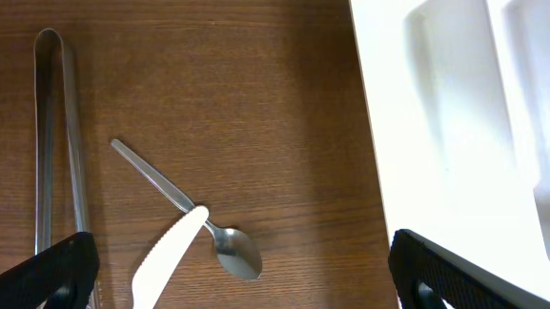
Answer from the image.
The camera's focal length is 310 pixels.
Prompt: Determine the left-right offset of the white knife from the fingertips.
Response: 6.3 cm left

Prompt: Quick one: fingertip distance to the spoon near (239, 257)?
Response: roughly 12.4 cm

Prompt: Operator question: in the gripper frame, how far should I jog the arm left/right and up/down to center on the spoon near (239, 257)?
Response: 0.4 cm left and 9.2 cm down

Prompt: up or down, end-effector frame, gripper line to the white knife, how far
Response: 10.7 cm down

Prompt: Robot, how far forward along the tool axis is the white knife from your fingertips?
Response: roughly 8.3 cm

